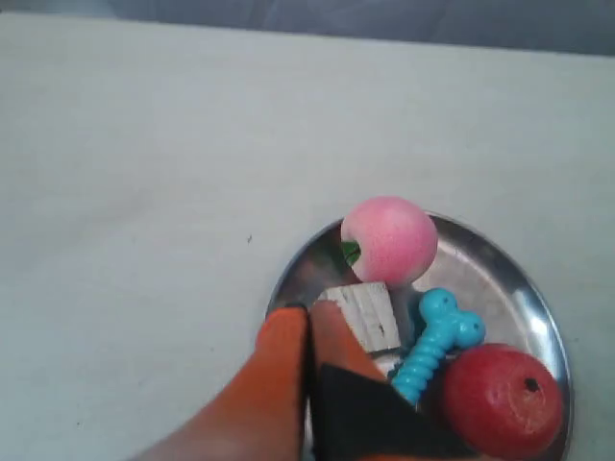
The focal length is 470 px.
What is the depth value of pixel 143,344? Tell me briefly.
35.6 cm from the camera.
What is the depth value of pixel 18,426? Tell me briefly.
31.8 cm from the camera.
What is the depth value of pixel 191,74? Tell me briefly.
46.8 cm from the camera.
What is the depth value of pixel 573,145? Tell me briefly.
53.4 cm from the camera.
What is the depth value of pixel 54,181? Tell me briefly.
39.4 cm from the camera.
What is the depth value of pixel 150,312? Tell me briefly.
36.6 cm from the camera.
is the camera less than 70 cm away from pixel 426,382
Reply YES or NO.
YES
